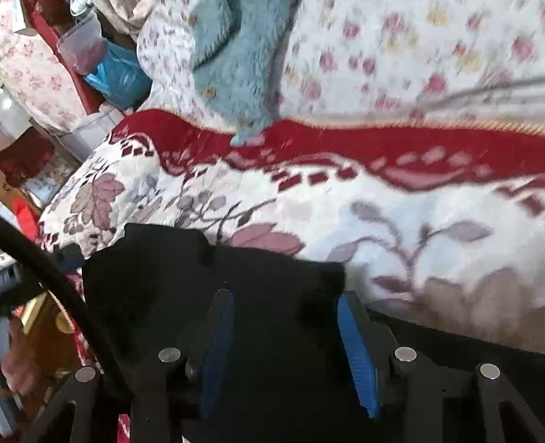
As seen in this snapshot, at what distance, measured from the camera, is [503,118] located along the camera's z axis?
232 millimetres

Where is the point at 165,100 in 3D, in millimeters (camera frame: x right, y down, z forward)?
(-303, -342, 736)

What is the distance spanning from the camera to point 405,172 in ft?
0.832

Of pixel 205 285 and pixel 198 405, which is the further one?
pixel 205 285

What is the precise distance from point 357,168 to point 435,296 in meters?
0.174

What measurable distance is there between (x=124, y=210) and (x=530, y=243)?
2.136ft

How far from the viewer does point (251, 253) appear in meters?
0.231

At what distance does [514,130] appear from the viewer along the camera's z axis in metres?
0.220

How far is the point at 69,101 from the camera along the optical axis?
1200mm

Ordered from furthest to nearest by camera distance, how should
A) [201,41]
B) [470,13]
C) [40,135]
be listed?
[40,135]
[201,41]
[470,13]

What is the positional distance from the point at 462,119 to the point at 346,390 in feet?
1.021

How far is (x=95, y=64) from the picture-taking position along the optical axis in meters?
0.809

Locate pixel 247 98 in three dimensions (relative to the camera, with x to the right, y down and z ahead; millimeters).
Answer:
(-43, -206, 460)

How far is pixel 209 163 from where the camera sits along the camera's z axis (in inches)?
19.81

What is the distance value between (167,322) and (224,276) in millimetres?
61

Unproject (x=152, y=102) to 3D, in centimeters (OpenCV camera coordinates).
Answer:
(-38.4, -37.7, 81.8)

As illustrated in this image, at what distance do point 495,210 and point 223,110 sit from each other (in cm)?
51.5

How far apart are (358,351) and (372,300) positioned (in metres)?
0.100

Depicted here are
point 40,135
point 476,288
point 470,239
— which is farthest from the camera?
point 40,135

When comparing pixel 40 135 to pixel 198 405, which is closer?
pixel 198 405

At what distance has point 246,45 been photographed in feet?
1.387

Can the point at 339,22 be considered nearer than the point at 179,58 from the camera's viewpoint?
Yes

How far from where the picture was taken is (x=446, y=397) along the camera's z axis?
5.9 cm
